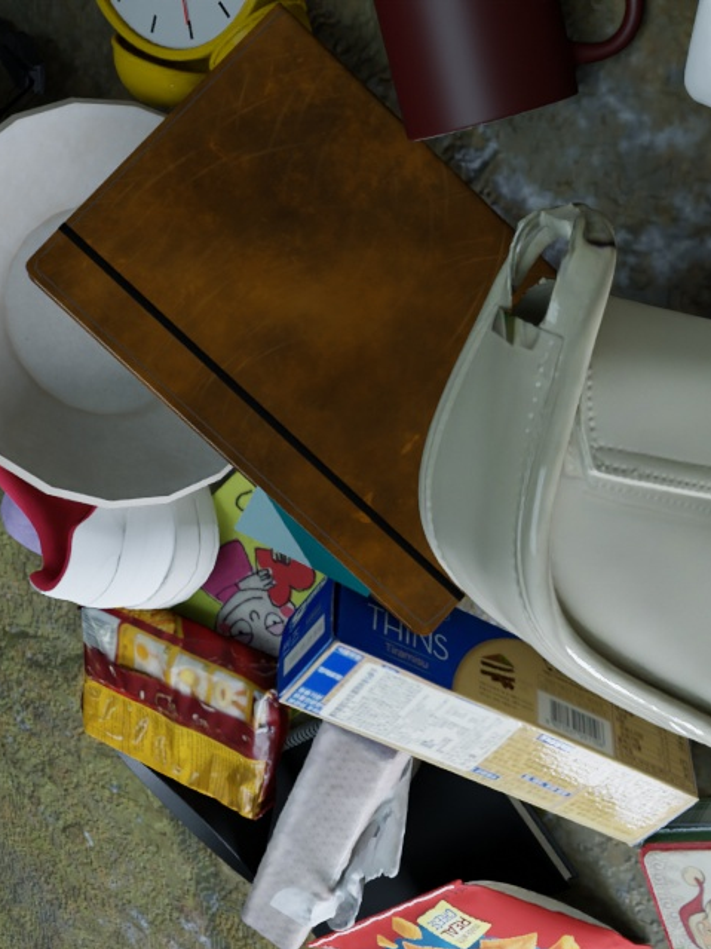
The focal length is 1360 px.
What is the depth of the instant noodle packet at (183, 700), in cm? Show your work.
Endpoints: (83, 642), (286, 733)
True span ~ 12.0 cm
Span in pixels = sqrt((286 - 83)**2 + (733 - 642)**2) = 222 px
Depth = focal length * true span / span in pixels = 1360 * 12.0 / 222 = 73.5 cm
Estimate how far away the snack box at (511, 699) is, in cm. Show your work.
Endpoints: (286, 625), (697, 792)
True span ~ 21.1 cm
Span in pixels = sqrt((697 - 286)**2 + (792 - 625)**2) = 444 px
Depth = focal length * true span / span in pixels = 1360 * 21.1 / 444 = 64.6 cm
